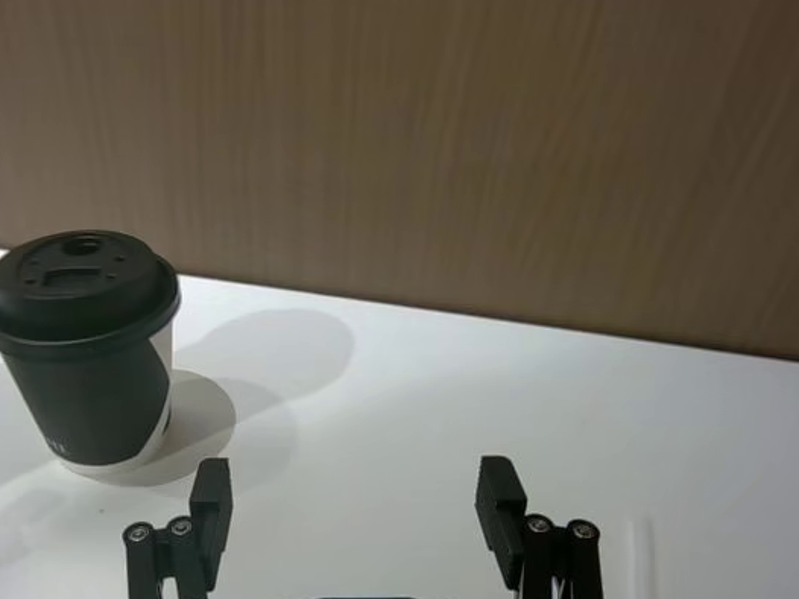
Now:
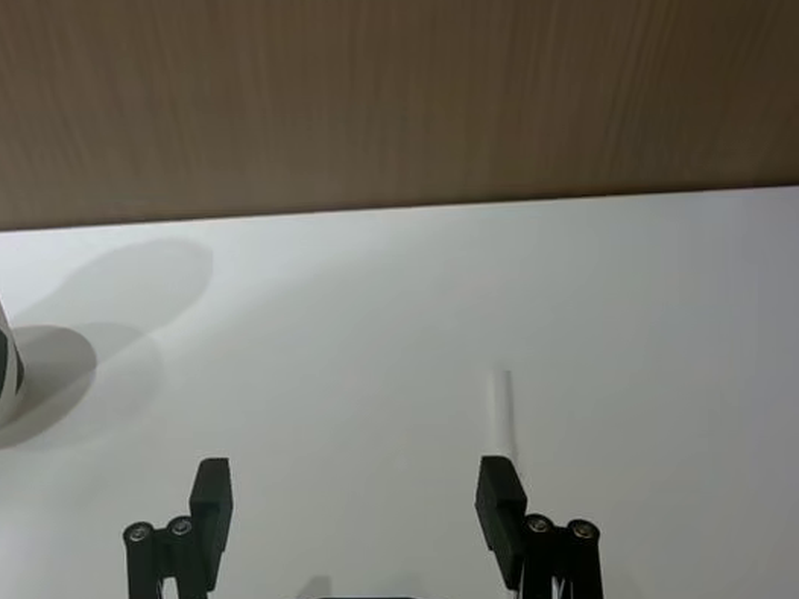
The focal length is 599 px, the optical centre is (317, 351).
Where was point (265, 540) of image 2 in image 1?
out of view
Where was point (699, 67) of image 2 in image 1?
out of view
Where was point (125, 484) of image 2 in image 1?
[250, 549]
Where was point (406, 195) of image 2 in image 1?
[554, 313]
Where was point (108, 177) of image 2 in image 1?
[272, 244]
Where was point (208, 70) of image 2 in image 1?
[392, 167]
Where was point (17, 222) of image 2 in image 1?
[178, 269]
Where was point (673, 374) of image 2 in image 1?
out of view
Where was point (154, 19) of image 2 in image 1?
[354, 115]
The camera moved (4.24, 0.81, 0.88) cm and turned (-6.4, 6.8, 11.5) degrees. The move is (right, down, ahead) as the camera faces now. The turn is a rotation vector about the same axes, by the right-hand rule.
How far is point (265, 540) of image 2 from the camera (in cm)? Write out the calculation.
Same point in image 1: out of view, so can't triangulate
Depth by eye ≈ 26.5 cm
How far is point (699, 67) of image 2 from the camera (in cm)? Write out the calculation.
Same point in image 1: out of view, so can't triangulate
Depth by eye ≈ 36.9 cm
